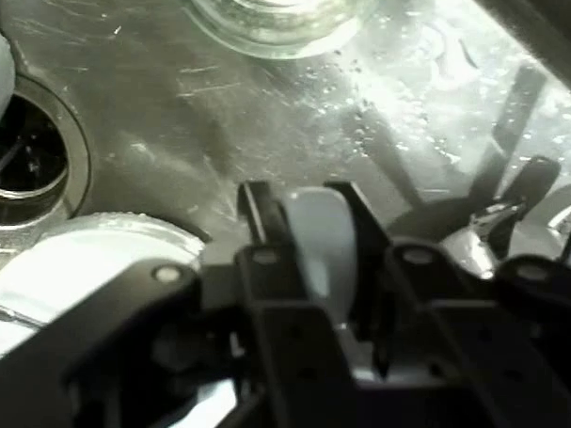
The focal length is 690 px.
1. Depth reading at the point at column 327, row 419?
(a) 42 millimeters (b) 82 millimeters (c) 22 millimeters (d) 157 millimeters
b
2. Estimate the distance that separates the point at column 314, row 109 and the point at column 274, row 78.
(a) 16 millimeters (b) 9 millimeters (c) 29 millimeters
c
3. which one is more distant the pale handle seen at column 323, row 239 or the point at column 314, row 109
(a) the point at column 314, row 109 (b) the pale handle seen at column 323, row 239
a
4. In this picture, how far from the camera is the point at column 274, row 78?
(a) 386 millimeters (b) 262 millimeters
a
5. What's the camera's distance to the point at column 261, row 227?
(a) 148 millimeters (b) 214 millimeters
a
